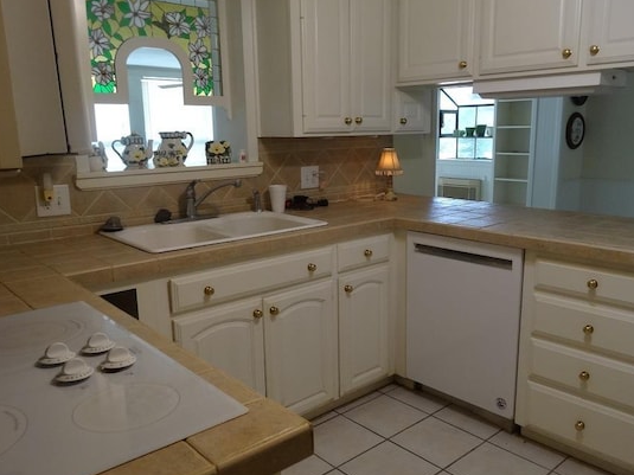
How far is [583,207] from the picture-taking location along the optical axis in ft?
15.9

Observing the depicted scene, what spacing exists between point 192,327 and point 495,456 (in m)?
1.30

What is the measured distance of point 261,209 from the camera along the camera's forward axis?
2.61 meters

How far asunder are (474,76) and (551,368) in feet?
4.49

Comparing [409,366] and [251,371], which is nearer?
[251,371]

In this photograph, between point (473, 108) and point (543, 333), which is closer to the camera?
point (543, 333)

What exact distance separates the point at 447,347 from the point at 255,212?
1.10 m

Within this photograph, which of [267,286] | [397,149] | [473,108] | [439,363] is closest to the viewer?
[267,286]

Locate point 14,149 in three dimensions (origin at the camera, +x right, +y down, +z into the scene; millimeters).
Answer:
(-490, -142, 879)

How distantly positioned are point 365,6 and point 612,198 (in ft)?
10.6

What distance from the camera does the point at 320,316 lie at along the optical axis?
227 cm

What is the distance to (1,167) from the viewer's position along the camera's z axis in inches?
34.5

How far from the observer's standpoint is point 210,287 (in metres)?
1.88

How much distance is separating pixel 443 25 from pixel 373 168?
2.93ft

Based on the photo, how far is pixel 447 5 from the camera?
254cm

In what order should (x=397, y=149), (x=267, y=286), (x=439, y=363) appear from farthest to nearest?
(x=397, y=149), (x=439, y=363), (x=267, y=286)

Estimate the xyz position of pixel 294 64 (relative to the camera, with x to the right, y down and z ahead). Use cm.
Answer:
(-10, -79, 243)

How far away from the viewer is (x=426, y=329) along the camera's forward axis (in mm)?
2457

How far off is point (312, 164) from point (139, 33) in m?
1.03

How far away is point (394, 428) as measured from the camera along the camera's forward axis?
7.57ft

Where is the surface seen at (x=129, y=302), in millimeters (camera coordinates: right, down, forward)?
(-600, 210, 1719)

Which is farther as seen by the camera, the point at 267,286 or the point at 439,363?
the point at 439,363

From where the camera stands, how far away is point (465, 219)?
2336 mm
